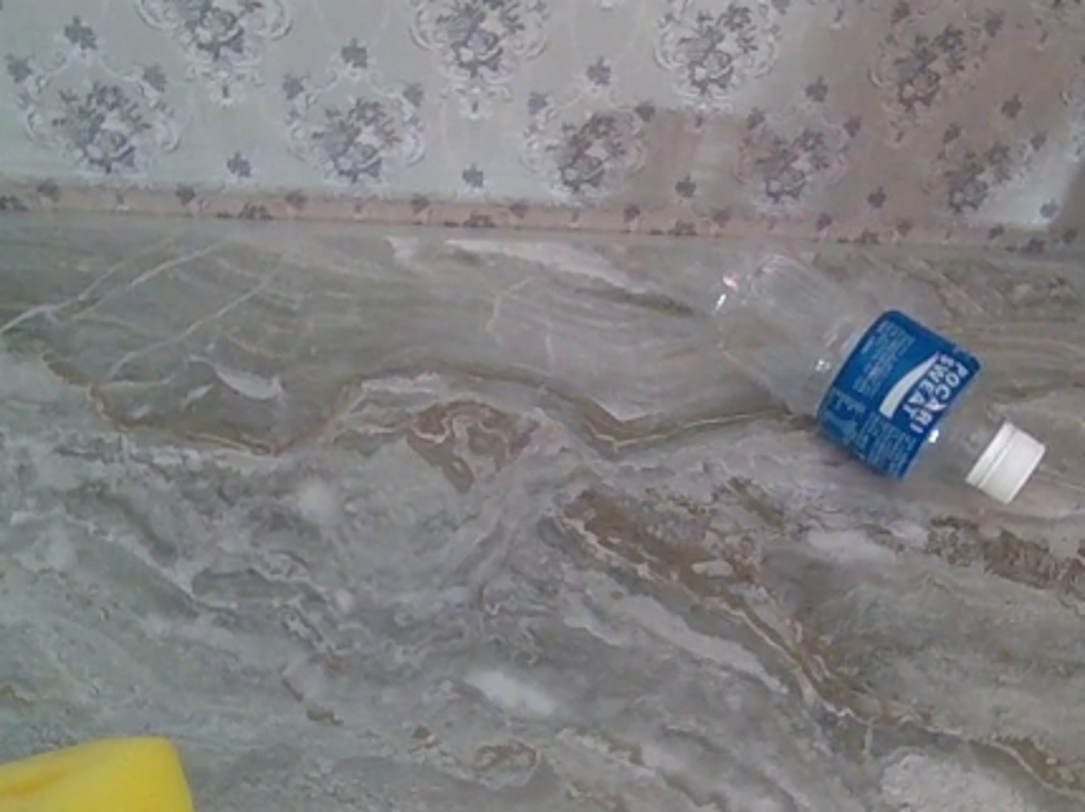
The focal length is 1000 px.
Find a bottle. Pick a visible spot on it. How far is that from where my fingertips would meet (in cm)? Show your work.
Where the fingertips would meet: pixel (671, 797), depth ≈ 9.3 cm
Bottle: pixel (888, 390), depth ≈ 41.2 cm
Forward = object depth − fingertip depth = 41.2 − 9.3 = 31.9 cm
Right of the fingertips ≈ 9.5 cm
Down from the fingertips ≈ -4.9 cm
Straight-line distance = √(forward² + right² + down²) = √(31.9² + 9.5² + (-4.9)²) = 33.6 cm
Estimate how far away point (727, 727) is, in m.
0.36
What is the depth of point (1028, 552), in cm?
43.8
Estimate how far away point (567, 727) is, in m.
0.34
